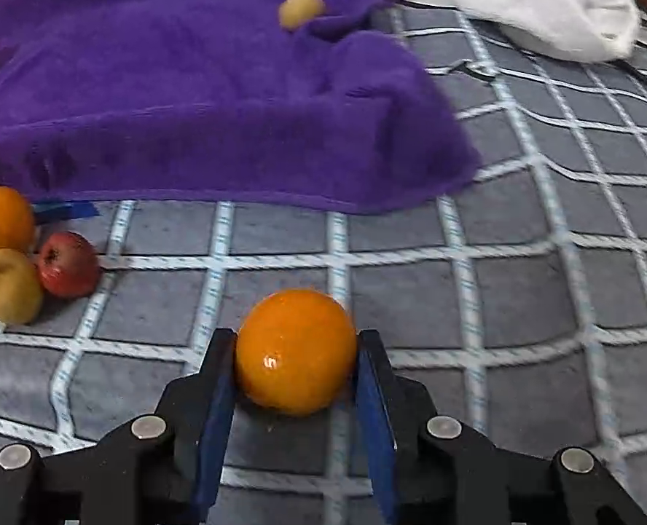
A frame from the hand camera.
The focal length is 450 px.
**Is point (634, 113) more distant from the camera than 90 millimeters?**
Yes.

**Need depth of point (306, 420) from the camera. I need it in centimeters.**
Close to 12.4 centimeters.

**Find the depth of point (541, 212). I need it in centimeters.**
About 15.9 centimeters.

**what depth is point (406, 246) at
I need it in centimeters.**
It's 15.7 centimeters away.

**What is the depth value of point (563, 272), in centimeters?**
It's roughly 14.4 centimeters from the lens.

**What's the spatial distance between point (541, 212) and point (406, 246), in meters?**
About 0.057 meters apart.

